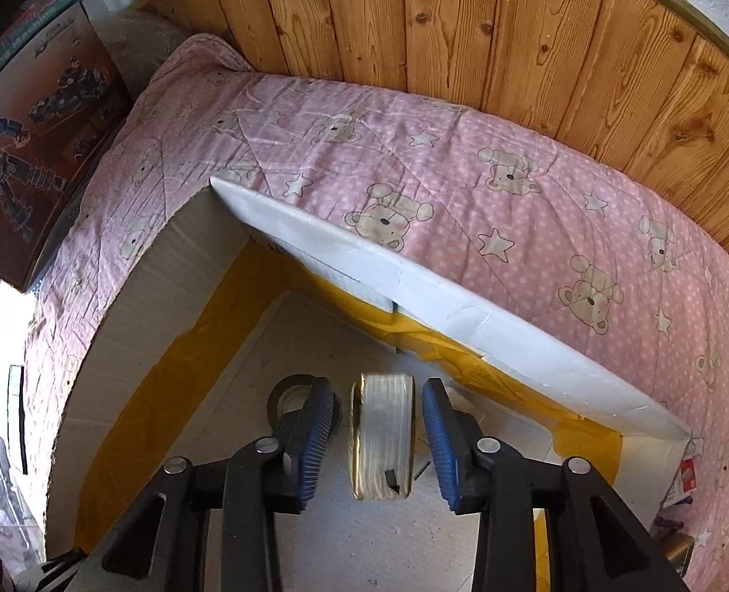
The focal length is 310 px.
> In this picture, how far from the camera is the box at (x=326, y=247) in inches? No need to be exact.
Its depth is about 4 in.
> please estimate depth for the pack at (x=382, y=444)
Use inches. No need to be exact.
Depth: 5 in.
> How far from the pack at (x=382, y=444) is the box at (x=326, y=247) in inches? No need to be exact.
Best guess: 3 in.
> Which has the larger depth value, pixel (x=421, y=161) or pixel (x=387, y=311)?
Pixel (x=421, y=161) sits farther back.
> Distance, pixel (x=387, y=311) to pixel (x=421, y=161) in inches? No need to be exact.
It's about 7 in.
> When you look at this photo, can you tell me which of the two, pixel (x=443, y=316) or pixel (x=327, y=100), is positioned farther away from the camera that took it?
Pixel (x=327, y=100) is the more distant one.
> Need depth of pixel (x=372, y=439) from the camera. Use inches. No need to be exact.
It's 5 in away.
